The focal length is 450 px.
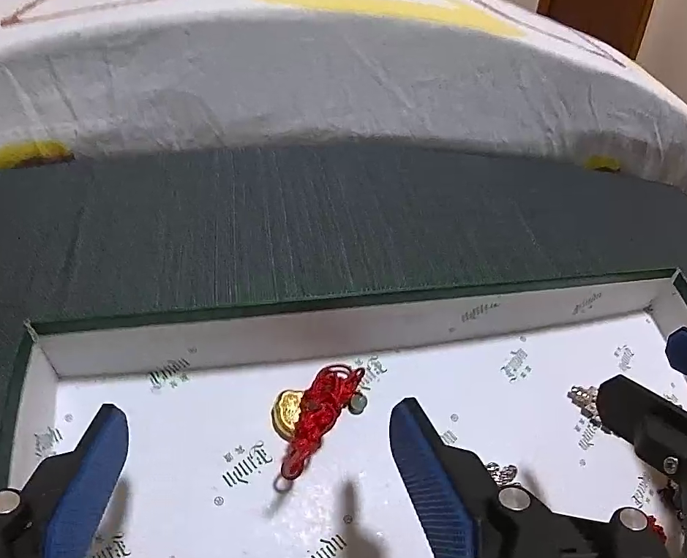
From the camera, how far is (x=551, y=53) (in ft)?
1.181

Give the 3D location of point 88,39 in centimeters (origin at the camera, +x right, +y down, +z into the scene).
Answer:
(-18.6, -19.0, 27.0)

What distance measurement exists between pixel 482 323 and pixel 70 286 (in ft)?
0.671

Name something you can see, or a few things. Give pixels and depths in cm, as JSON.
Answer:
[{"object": "bed", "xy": [254, 47], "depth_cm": 30.6}, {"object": "shallow white-lined box", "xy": [137, 352], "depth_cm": 15.1}]

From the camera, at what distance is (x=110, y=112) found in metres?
0.297

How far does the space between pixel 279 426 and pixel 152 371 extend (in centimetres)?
5.4

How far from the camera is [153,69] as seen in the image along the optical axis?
0.962ft

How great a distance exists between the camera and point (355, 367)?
180 mm

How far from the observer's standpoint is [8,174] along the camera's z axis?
268 mm

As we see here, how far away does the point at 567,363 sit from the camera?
0.201m

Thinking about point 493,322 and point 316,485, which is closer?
point 316,485

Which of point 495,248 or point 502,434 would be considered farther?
point 495,248

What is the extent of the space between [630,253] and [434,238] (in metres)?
0.176

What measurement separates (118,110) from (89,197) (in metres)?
0.086

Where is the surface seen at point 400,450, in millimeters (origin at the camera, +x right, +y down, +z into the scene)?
(16, 45, 112)

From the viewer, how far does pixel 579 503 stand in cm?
15.3

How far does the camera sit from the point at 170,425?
0.149 m

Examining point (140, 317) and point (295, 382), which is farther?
point (295, 382)
